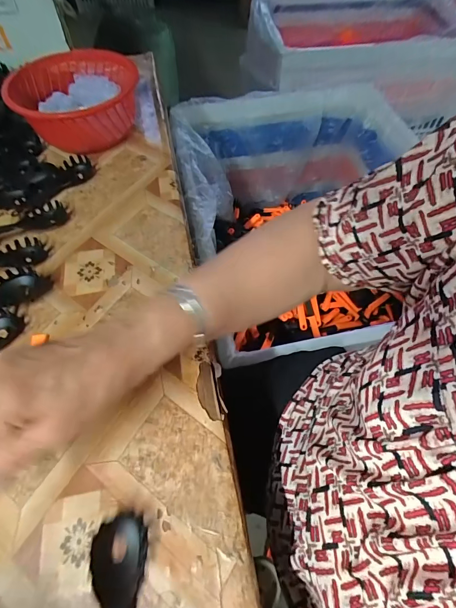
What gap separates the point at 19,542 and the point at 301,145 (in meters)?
1.237

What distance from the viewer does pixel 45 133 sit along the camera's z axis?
48.2cm

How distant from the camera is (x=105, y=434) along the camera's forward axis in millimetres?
305

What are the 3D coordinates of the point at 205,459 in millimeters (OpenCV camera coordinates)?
(-19, 132, 292)

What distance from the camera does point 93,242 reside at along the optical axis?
0.422 meters

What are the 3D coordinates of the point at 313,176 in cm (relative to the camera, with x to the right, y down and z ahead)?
(31.8, -47.8, 126.1)

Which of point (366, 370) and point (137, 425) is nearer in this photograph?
point (366, 370)

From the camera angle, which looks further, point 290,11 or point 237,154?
point 290,11

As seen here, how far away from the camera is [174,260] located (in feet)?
1.335

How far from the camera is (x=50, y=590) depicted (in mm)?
250

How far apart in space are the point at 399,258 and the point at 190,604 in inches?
11.51

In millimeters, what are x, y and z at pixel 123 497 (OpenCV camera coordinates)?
(-83, 155, 278)

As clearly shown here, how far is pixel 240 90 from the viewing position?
1729 millimetres

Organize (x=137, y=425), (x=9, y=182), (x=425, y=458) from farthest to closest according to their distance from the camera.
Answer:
(x=9, y=182)
(x=137, y=425)
(x=425, y=458)

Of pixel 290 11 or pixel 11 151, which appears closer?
pixel 11 151

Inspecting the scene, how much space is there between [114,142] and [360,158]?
92.6 cm

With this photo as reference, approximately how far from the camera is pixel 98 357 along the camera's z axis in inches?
9.33

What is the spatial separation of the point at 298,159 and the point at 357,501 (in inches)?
45.87

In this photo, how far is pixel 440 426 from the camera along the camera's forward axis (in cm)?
18.8

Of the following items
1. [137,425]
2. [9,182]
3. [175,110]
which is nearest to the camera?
[137,425]

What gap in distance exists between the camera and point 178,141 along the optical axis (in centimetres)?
93.8

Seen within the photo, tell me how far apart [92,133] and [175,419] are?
40.6 cm

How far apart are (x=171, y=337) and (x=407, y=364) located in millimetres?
166
